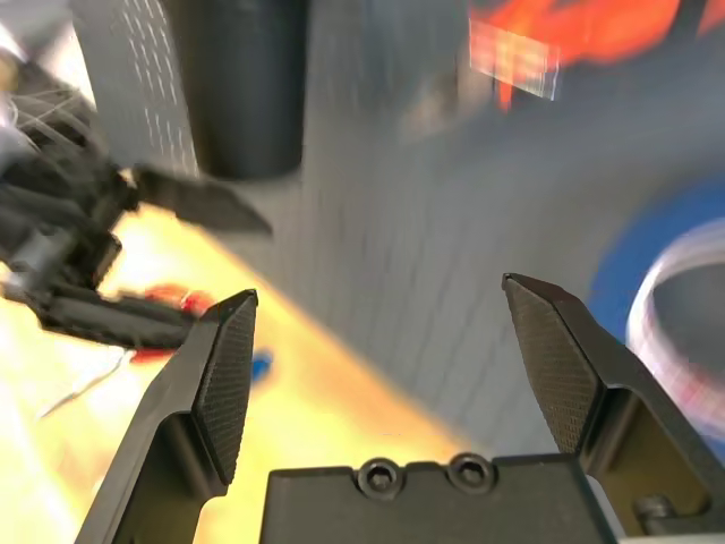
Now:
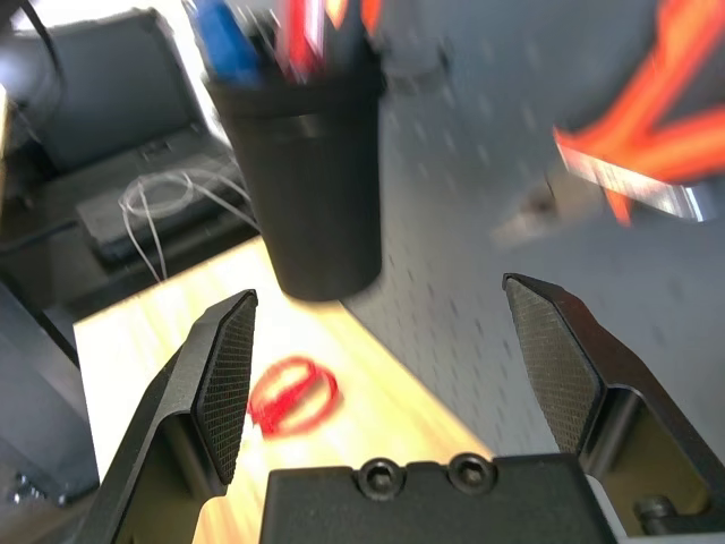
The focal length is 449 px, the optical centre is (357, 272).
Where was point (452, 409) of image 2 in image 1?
[320, 332]
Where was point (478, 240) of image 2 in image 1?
[366, 161]
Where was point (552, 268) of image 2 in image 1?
[428, 182]
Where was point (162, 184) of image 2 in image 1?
out of view
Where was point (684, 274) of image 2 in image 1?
[525, 179]
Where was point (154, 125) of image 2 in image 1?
out of view
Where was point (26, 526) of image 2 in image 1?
out of view
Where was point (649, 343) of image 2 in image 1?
[495, 240]
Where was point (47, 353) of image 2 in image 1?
out of view
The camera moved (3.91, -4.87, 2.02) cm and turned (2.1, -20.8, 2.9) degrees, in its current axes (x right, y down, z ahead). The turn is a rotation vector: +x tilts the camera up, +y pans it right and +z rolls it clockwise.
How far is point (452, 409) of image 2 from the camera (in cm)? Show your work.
Same point in image 1: (320, 332)
Lens distortion: small
Corrected for the turn = (320, 332) rotated by (-2.1, 20.8, -2.9) degrees = (490, 349)
Shift in y = 349 - 409 = -60 px
Pixels from centre = 349 - 272 = 77 px
Depth = (focal length · move down - pixels from centre · move ahead) / shift = (449 · (-4.87) - 77 · 2.02) / (-60) = (-2186.63 - 155.54) / (-60) = -2342.17 / (-60) = 39.0 cm
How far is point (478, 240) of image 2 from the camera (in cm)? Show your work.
Same point in image 1: (366, 161)
Lens distortion: small
Corrected for the turn = (366, 161) rotated by (-2.1, 20.8, -2.9) degrees = (531, 166)
Shift in y = 166 - 240 = -74 px
Pixels from centre = 166 - 272 = -106 px
Depth = (focal length · move down - pixels from centre · move ahead) / shift = (449 · (-4.87) - (-106) · 2.02) / (-74) = (-2186.63 - (-214.12)) / (-74) = -1972.51 / (-74) = 26.7 cm
